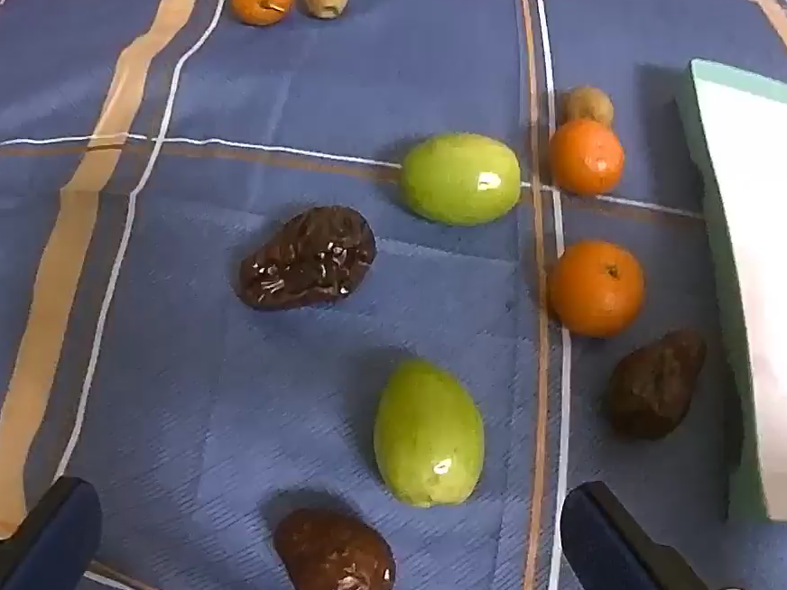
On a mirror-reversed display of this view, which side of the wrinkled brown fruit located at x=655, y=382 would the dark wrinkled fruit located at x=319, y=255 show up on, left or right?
right
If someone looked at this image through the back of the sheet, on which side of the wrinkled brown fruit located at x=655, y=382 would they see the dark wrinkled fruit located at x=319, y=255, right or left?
right
